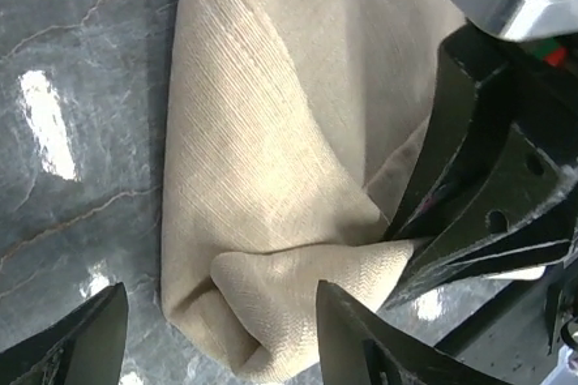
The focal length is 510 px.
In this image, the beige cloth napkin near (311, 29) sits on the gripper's right.
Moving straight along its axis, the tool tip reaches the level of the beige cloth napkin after 0.096 metres.
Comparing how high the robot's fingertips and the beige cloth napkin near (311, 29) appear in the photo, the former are lower.
